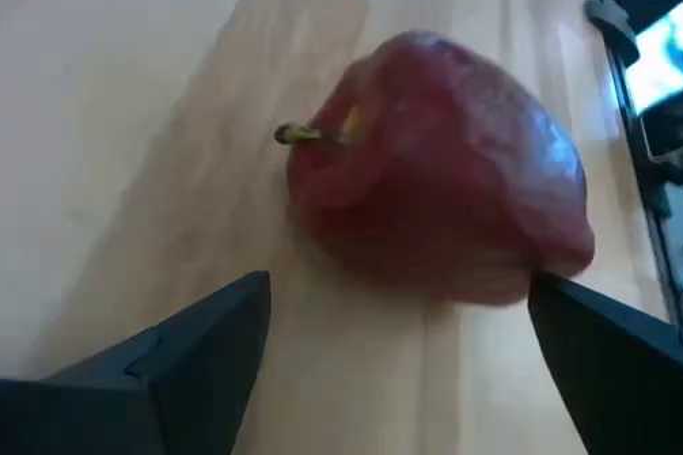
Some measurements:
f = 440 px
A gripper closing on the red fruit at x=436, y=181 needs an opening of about 7.8 cm.
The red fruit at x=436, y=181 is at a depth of 9.4 cm.
